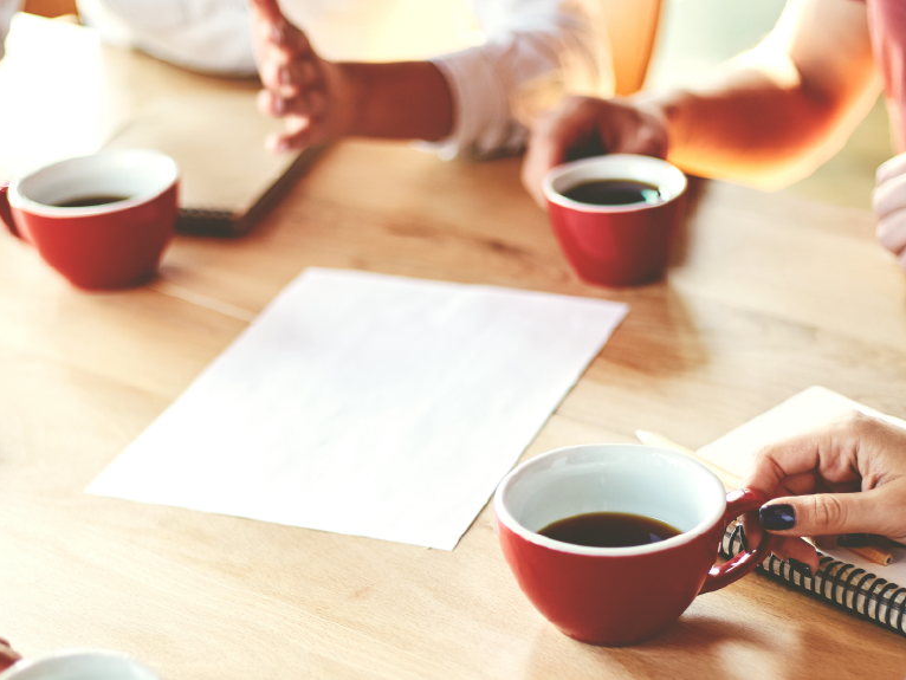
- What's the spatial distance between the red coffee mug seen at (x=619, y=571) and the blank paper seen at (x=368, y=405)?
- 25 cm
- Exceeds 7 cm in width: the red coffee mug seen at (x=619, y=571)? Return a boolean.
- True
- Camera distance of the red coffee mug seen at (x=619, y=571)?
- 56 cm
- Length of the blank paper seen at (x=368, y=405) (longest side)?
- 30 cm
